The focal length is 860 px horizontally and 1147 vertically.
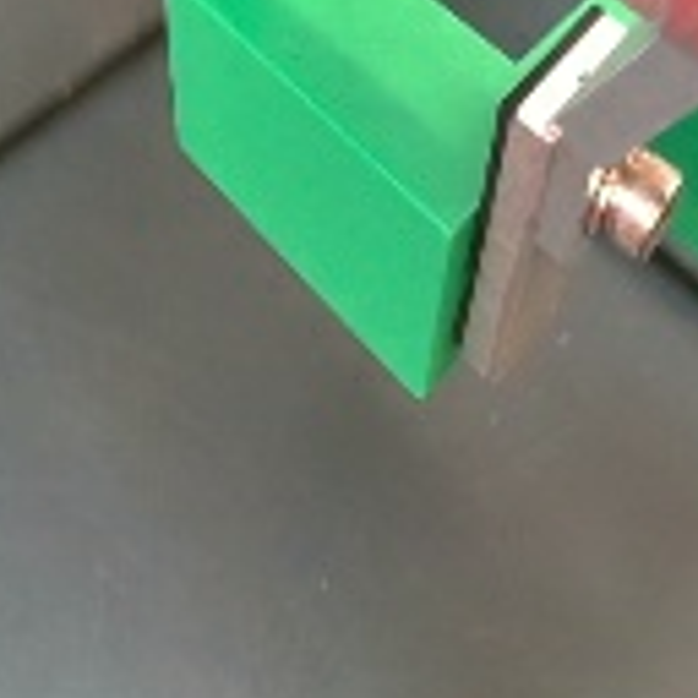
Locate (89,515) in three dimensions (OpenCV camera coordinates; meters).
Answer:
(-0.074, 0.036, 0.241)

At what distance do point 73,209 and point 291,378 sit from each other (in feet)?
0.31

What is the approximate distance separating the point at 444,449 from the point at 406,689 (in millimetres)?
56

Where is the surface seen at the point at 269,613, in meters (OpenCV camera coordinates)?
(-0.022, 0.053, 0.230)

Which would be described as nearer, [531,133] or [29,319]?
[531,133]

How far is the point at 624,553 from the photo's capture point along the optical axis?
0.24 meters

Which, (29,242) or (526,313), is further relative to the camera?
(29,242)

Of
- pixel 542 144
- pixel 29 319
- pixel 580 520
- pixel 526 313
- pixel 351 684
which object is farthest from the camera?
pixel 29 319

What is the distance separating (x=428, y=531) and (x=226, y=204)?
0.11 metres

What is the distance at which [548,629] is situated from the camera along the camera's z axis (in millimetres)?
230

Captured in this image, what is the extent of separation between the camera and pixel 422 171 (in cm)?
12.8

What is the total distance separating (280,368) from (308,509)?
0.04 metres

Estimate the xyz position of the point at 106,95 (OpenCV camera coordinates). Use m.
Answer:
(-0.093, -0.073, 0.321)

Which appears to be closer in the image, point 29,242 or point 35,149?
point 29,242

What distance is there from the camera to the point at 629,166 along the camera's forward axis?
11.6cm

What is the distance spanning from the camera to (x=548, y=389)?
0.870 ft

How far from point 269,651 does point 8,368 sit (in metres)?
0.11

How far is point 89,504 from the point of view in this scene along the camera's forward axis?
243mm

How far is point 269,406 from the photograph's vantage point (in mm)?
259

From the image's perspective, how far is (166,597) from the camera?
0.757ft

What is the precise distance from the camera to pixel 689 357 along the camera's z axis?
0.27 m

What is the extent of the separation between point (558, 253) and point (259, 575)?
0.456ft

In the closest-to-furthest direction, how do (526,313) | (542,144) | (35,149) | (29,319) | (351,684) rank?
(542,144) < (526,313) < (351,684) < (29,319) < (35,149)
